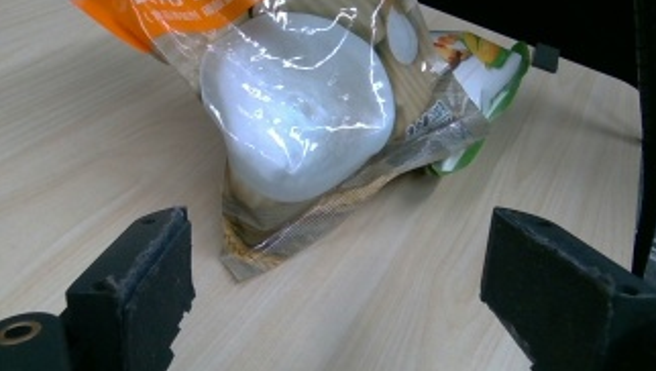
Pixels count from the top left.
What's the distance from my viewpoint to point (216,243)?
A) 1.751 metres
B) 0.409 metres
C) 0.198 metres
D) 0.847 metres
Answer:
C
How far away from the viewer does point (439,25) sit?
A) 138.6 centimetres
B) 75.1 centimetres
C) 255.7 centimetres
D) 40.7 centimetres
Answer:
D
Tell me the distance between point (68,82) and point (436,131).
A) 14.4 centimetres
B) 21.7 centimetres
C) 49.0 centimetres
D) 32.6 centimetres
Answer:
B
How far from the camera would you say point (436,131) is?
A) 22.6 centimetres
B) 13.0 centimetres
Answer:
A
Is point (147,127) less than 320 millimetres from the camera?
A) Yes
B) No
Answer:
A
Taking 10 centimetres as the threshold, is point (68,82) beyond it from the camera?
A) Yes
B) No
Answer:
A
